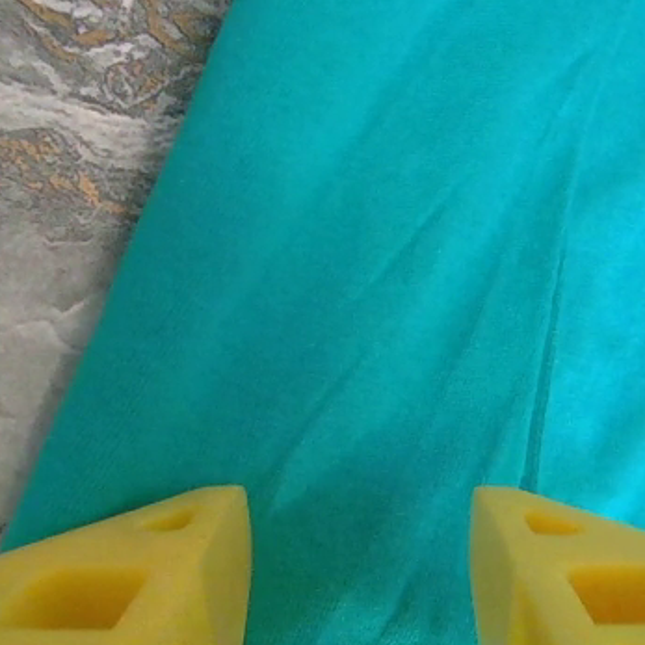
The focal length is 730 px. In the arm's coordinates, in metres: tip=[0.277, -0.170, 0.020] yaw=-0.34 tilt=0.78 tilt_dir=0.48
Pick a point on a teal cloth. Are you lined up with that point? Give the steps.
Teal cloth: pixel (461, 238)
Where the gripper would land, going straight down: (311, 509)
Gap right in the image ≈ 0.027 m
Gap up in the image ≈ 0.040 m
Image right, in the arm's axes = (cos(yaw), sin(yaw)) = (cos(-0.34), sin(-0.34)) = (0.943, -0.333)
Image up, in the arm's axes = (-sin(yaw), cos(yaw)) = (0.333, 0.943)
Move = gap right · image right + gap up · image up = 0.027 · (0.943, -0.333) + 0.040 · (0.333, 0.943) = (0.039, 0.029) m
Goal = tip + move = (0.277, -0.170) + (0.039, 0.029) = (0.316, -0.141) m
Distance to move = √(0.039² + 0.029²) = 0.049 m
Lined up (within 0.02 m)? 0.049 ≥ 0.02, so no
